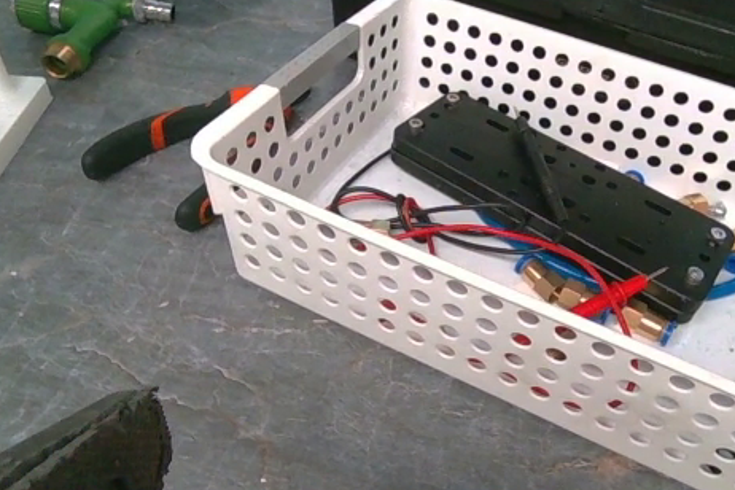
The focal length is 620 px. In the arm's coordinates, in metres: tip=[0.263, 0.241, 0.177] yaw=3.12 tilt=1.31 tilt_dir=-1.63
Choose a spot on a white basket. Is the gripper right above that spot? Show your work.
White basket: pixel (568, 333)
Spot straight below the gripper: below the picture
Offset right in the picture ≈ 0.059 m
Offset up in the picture ≈ 0.092 m
Picture right, in the arm's axes = (cos(yaw), sin(yaw)) = (cos(3.12), sin(3.12)) = (-1.000, 0.022)
Picture up, in the arm's axes = (-sin(yaw), cos(yaw)) = (-0.022, -1.000)
Move = offset right × picture right + offset up × picture up = 0.059 × (-1.000, 0.022) + 0.092 × (-0.022, -1.000) = (-0.061, -0.091) m
Target = tip + move = (0.263, 0.241) + (-0.061, -0.091) = (0.202, 0.150) m
Distance to move = √((-0.061)² + (-0.091)²) = 0.110 m
Lined up (within 0.02 m)? 0.110 ≥ 0.02, so no
